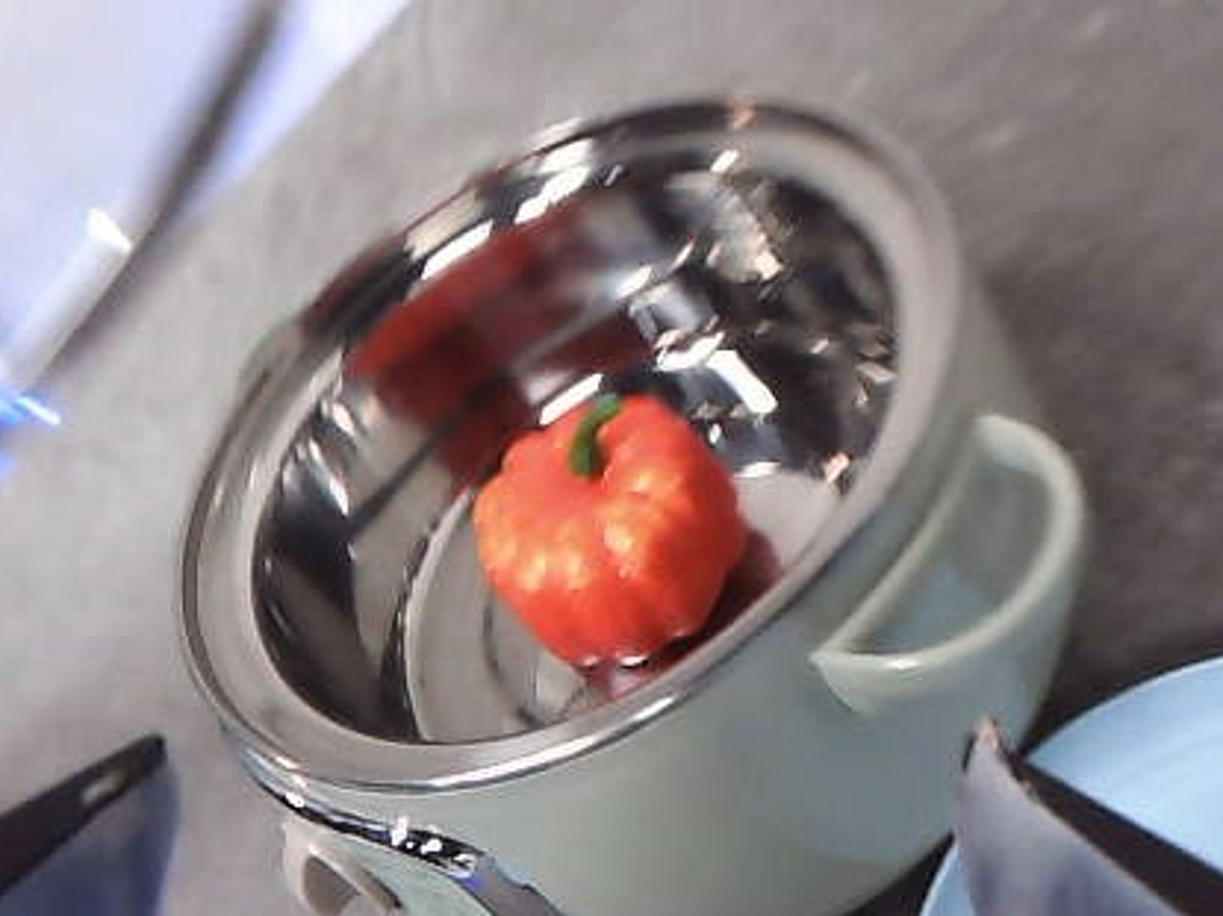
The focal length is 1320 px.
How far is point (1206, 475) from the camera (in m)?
0.400
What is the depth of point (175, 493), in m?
0.674
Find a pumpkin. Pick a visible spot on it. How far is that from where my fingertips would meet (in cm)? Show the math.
Where the fingertips would meet: at (567, 770), depth ≈ 13.4 cm
Pumpkin: at (611, 531), depth ≈ 36.4 cm
Ahead = object depth - fingertip depth = 36.4 - 13.4 = 23.0 cm
Right of the fingertips ≈ 1.2 cm
Down from the fingertips ≈ -2.1 cm
Total distance = sqrt(ahead^2 + right^2 + down^2) = sqrt(23.0^2 + 1.2^2 + (-2.1)^2) = 23.1 cm
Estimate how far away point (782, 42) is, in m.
0.640
